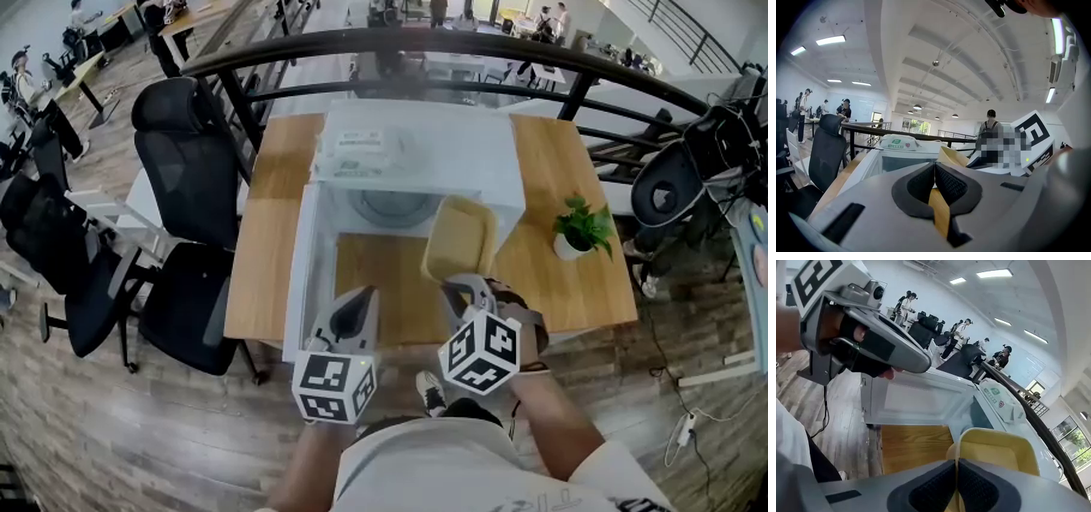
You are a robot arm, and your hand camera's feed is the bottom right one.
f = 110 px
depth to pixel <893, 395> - 330 millimeters.
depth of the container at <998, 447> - 134 millimeters.
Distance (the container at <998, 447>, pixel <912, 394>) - 278 millimeters.
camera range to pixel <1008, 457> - 125 millimeters.
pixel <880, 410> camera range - 348 millimeters.
